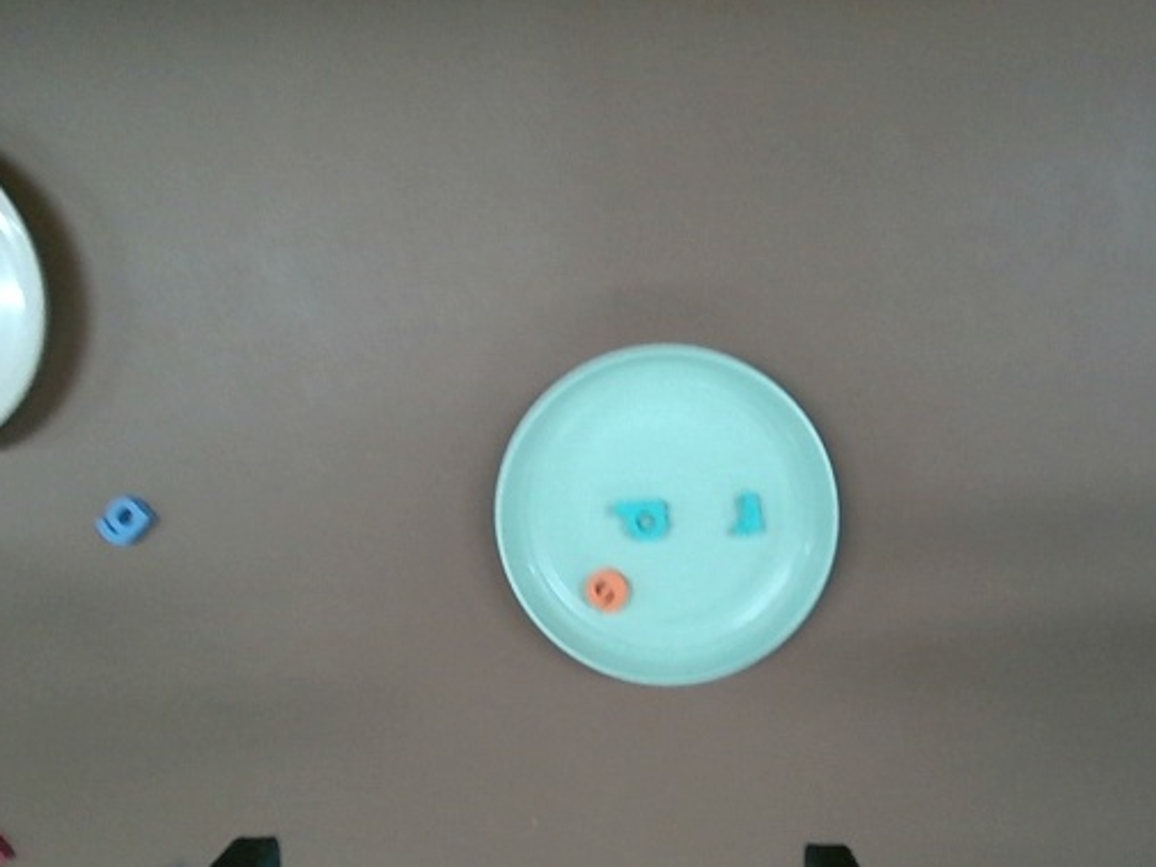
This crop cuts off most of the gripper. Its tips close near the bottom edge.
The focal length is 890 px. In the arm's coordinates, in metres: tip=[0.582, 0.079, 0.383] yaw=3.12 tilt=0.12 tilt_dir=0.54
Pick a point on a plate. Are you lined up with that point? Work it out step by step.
Plate: at (666, 491)
Spot straight below the gripper: (646, 528)
Offset right in the picture ≈ 0.012 m
Offset up in the picture ≈ 0.022 m
Picture right, in the arm's axes = (cos(yaw), sin(yaw)) = (cos(3.12), sin(3.12)) = (-1.000, 0.022)
Picture up, in the arm's axes = (-sin(yaw), cos(yaw)) = (-0.022, -1.000)
Move = offset right × picture right + offset up × picture up = 0.012 × (-1.000, 0.022) + 0.022 × (-0.022, -1.000) = (-0.012, -0.022) m
Goal = tip + move = (0.582, 0.079) + (-0.012, -0.022) = (0.570, 0.057) m
Distance to move = √((-0.012)² + (-0.022)²) = 0.025 m
Lined up (within 0.02 m)? 0.025 ≥ 0.02, so no
